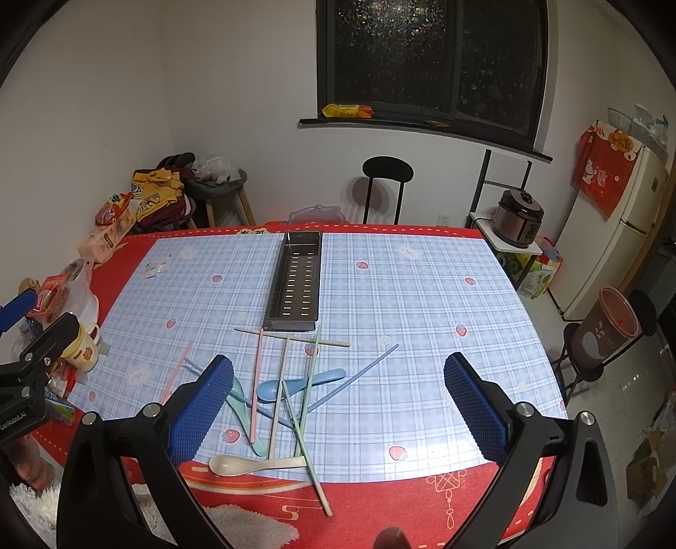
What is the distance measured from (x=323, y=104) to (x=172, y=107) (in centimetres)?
86.3

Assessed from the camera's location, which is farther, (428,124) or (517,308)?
(428,124)

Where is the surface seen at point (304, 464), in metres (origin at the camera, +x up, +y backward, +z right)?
(-0.262, -0.303, -0.045)

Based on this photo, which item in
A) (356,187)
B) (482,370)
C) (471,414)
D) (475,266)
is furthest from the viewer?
(356,187)

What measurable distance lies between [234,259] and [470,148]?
4.463 ft

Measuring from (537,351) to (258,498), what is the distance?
1.938 feet

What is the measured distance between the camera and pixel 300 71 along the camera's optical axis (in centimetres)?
95.6

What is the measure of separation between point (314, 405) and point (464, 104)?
164.9 centimetres

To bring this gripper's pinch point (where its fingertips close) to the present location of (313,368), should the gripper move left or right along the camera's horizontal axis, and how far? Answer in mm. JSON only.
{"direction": "left", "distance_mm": 38}

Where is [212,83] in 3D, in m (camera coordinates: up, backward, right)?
(1.028, -0.944, -0.644)

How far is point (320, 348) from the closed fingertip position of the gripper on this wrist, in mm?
341

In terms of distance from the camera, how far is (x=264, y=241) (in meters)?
0.692

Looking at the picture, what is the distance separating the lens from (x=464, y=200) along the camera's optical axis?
1440mm

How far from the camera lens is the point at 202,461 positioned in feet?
0.963

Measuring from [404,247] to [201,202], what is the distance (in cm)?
101.8

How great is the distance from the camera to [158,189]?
905mm

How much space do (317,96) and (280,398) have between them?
4.280 ft

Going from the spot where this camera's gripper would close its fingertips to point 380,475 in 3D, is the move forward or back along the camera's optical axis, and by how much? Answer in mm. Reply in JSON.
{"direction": "forward", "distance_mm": 166}

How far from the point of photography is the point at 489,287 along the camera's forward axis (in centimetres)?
56.4

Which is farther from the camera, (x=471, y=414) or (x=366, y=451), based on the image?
(x=366, y=451)

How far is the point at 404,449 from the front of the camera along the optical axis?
1.061 feet

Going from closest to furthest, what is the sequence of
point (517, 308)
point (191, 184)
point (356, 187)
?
1. point (517, 308)
2. point (191, 184)
3. point (356, 187)

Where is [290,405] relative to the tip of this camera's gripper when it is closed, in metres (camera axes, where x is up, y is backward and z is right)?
(-0.155, -0.234, -0.072)

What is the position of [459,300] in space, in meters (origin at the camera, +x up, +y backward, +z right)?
(-0.044, -0.536, 0.274)

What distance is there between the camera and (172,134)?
1.107 meters

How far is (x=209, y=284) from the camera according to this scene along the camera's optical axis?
57.3 centimetres

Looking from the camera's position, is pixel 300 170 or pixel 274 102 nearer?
pixel 274 102
